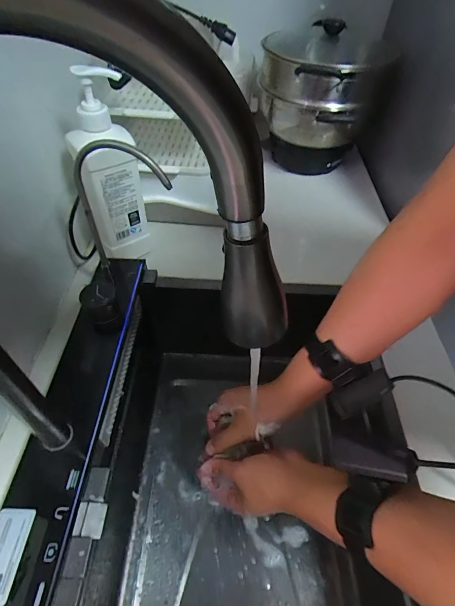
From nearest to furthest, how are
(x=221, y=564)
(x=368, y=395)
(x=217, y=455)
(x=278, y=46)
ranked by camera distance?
(x=368, y=395), (x=217, y=455), (x=221, y=564), (x=278, y=46)

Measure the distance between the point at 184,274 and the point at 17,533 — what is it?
1.494 feet

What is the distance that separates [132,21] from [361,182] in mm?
767

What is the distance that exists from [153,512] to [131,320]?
0.309 m

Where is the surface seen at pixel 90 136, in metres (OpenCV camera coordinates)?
(-0.188, -0.228, 0.467)

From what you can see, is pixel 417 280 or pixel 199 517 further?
pixel 199 517

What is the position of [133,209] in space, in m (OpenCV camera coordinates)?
(-0.150, -0.150, 0.547)

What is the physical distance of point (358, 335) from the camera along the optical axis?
377 millimetres

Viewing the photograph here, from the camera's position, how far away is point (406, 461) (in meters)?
0.299

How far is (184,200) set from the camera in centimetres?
64.8

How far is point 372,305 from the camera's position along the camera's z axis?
0.366 m

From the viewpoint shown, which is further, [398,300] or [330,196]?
[330,196]

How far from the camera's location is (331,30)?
0.666m

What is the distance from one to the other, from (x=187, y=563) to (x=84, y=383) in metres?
0.312

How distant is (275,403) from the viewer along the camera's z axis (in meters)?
0.417

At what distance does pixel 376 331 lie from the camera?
1.220 ft

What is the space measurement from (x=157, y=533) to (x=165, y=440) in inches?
5.37

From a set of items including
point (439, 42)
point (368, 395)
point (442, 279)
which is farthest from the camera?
point (439, 42)

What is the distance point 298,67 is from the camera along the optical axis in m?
0.596

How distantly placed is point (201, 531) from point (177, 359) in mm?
303

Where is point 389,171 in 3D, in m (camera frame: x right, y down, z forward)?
(0.356, -0.290, 0.750)

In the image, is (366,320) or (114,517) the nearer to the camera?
(366,320)

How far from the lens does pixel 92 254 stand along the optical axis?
1.953 ft
